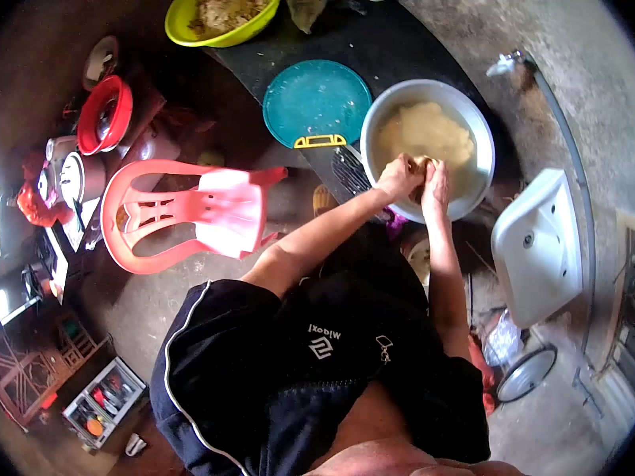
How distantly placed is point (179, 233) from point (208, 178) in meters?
0.81

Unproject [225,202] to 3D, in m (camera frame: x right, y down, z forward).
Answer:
(-0.402, -0.157, 1.005)

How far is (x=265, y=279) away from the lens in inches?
12.70

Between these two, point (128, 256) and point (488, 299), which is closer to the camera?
point (128, 256)

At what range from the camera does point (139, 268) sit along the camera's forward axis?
0.76 metres

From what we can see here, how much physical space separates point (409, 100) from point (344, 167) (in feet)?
0.86

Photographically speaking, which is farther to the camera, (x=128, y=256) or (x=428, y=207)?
(x=128, y=256)

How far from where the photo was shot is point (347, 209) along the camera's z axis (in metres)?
0.42

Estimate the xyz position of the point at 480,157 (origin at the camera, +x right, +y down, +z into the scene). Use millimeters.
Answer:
(453, -222, 538)

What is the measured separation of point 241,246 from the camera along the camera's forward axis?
102.3 cm

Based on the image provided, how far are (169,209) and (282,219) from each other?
70.2 cm

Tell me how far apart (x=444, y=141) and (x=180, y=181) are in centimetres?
144.0

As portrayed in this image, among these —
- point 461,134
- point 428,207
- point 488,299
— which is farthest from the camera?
point 488,299

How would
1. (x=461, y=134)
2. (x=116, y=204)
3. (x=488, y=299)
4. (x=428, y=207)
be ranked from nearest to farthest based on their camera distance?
1. (x=428, y=207)
2. (x=461, y=134)
3. (x=116, y=204)
4. (x=488, y=299)

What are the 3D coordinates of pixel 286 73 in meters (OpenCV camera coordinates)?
(-0.087, -0.477, 0.589)

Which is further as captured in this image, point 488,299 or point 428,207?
point 488,299

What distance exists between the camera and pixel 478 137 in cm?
51.9

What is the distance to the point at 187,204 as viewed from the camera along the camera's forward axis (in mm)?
979

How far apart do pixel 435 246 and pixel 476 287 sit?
145.0cm

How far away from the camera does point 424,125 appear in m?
0.56

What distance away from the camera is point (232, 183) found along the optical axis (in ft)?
3.17

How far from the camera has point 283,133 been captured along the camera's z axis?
2.122ft

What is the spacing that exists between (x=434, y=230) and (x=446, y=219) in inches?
1.69
